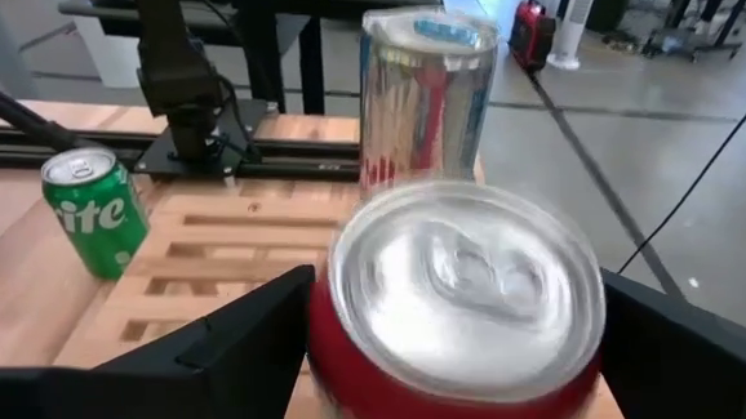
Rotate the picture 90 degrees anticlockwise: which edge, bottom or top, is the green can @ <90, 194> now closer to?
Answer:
bottom
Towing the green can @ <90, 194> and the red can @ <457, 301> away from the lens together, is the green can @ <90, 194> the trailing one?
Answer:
no
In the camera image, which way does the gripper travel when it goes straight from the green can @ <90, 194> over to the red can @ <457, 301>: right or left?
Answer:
right
